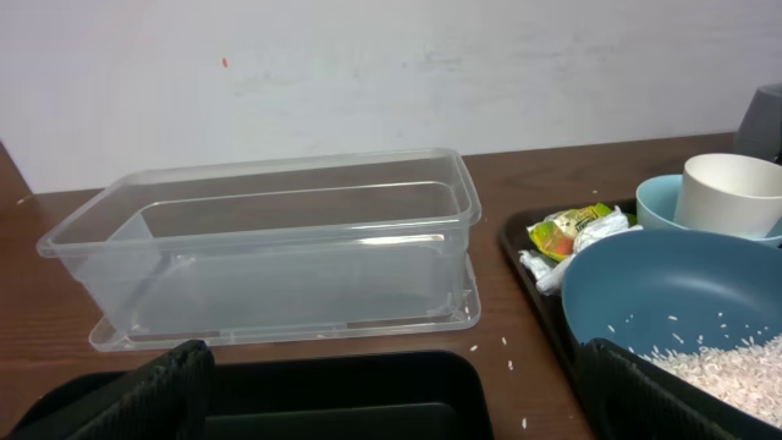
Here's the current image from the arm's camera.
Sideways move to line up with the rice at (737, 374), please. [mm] 223 millimetres to the right
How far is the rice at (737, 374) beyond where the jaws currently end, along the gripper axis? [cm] roughly 11.5 centimetres
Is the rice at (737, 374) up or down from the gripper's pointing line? down
